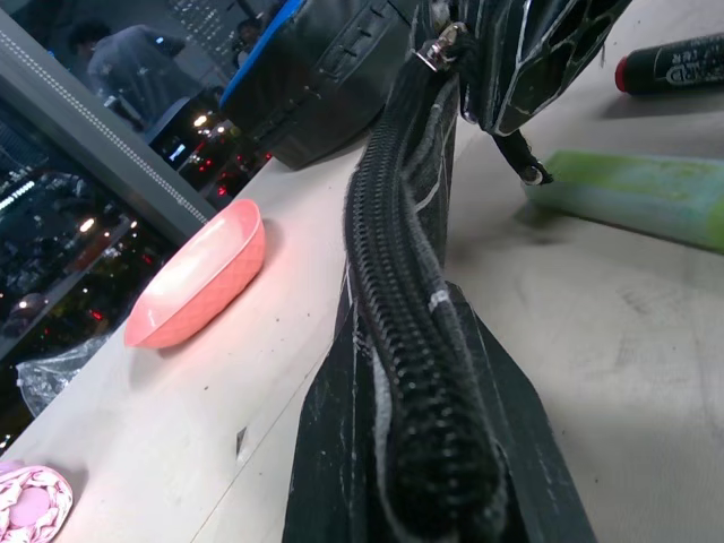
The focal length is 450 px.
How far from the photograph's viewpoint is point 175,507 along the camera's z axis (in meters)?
0.205

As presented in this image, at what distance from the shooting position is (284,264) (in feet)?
1.101

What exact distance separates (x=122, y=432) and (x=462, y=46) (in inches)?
12.77

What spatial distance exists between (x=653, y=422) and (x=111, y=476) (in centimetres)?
28.7

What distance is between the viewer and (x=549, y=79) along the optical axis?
98mm

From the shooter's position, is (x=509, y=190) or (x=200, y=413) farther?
(x=200, y=413)

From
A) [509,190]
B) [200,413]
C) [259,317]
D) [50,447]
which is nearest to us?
[509,190]

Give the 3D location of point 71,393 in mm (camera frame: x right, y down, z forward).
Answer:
(-313, 128, 481)

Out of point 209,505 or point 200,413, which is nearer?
point 209,505

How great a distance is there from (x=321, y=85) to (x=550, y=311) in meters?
0.284

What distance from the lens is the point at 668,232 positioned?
0.447ft

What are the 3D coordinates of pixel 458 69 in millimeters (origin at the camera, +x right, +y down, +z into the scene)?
(22, -46, 101)

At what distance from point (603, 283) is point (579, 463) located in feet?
0.190

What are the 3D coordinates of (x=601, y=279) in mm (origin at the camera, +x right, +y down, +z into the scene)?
(75, 2, 141)

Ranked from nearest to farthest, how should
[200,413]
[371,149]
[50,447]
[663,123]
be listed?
[371,149] < [663,123] < [200,413] < [50,447]

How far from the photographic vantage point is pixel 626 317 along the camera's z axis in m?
0.127

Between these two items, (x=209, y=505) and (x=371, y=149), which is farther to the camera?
(x=209, y=505)

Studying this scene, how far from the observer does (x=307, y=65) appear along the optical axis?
1.143 ft

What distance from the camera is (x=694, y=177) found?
0.424 ft

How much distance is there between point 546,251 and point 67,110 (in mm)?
713

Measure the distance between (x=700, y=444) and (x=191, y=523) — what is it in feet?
0.608

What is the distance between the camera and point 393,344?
58 millimetres

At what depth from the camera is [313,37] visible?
0.339 metres
